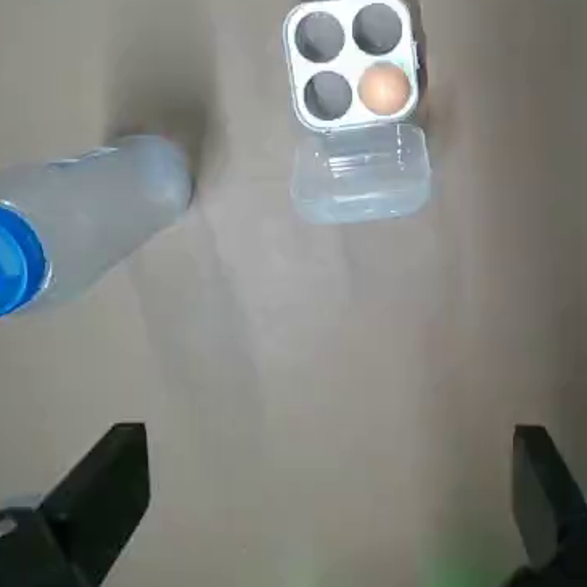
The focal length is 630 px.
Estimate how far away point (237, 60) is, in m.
0.54
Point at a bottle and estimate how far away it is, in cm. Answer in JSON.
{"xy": [42, 233], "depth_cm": 34.1}
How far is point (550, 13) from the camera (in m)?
0.52
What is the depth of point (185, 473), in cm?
63.8
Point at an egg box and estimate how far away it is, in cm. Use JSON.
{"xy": [353, 63], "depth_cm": 50.4}
